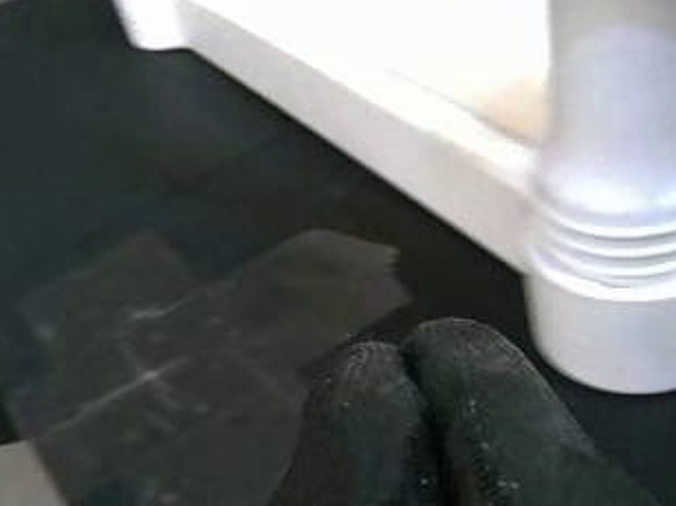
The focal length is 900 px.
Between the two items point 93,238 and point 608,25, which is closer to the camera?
point 608,25

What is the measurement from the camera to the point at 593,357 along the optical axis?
197mm

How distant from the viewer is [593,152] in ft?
0.578

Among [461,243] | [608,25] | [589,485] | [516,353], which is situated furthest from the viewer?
[461,243]

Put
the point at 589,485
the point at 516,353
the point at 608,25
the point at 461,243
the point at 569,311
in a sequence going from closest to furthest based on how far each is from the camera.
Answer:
the point at 589,485
the point at 516,353
the point at 608,25
the point at 569,311
the point at 461,243

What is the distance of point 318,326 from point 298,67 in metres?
0.106

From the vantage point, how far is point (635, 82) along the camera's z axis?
16.1 cm

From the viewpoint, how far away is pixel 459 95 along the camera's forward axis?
28.2cm

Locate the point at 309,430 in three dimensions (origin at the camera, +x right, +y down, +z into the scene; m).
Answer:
(-0.003, 0.015, 0.078)

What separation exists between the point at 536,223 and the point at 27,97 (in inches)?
10.40

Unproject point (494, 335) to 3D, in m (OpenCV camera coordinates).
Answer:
(0.016, 0.008, 0.091)

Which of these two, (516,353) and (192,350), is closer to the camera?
(516,353)

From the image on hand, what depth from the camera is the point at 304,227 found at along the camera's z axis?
27.5 cm

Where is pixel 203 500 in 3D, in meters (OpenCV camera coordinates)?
(-0.030, 0.056, 0.201)

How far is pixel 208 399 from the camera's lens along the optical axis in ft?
0.741

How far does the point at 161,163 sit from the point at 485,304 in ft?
0.463

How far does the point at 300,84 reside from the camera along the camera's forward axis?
30.8 centimetres

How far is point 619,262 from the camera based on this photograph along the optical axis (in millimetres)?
184

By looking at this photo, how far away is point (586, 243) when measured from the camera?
0.186 meters

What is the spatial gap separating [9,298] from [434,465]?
0.738ft

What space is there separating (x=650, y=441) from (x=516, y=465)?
13.5 cm

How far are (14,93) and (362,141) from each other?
18.5 centimetres
